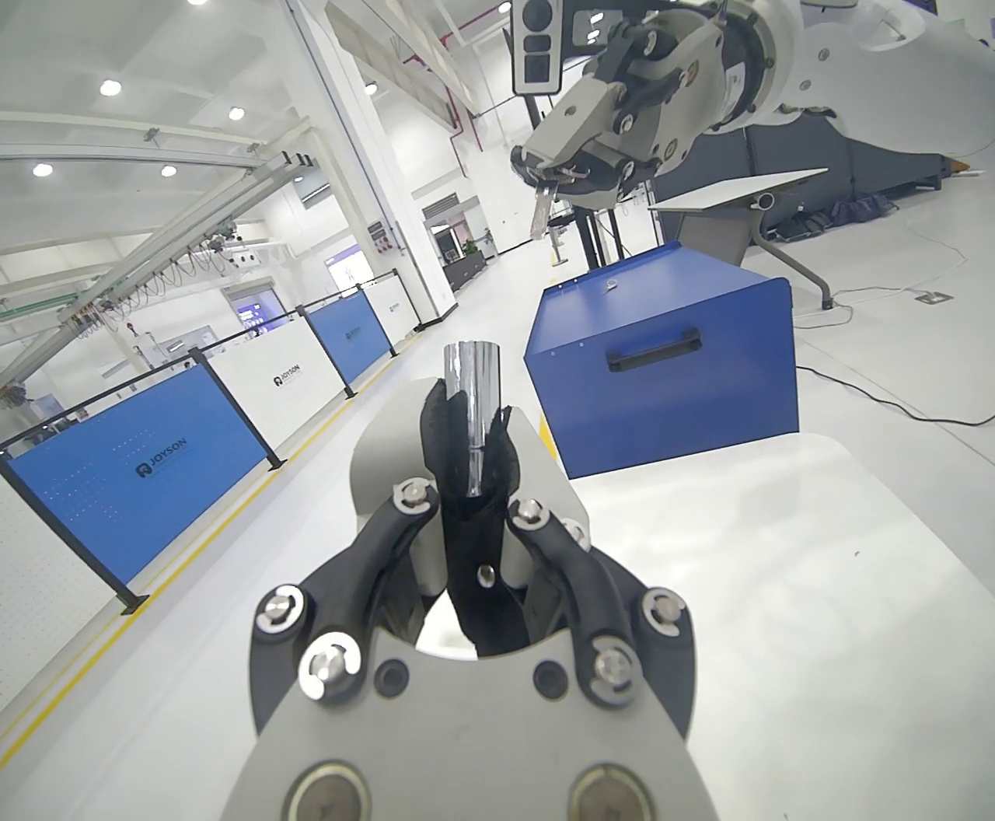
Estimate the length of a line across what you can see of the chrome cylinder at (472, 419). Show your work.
Real size ~ 5.1 cm
Endpoints: (471, 341), (474, 496)
Size in the image = sqrt((474 - 471)**2 + (496 - 341)**2) = 155 px
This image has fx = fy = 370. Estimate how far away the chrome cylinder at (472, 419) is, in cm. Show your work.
Depth = focal length * real size / size in the image = 370 * 5.1 / 155 = 12.2 cm
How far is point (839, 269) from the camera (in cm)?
231.2
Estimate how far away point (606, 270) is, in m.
1.114
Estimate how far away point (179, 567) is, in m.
2.365
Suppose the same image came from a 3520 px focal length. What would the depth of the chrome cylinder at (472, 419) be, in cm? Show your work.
Depth = focal length * real size / size in the image = 3520 * 5.1 / 155 = 115.8 cm
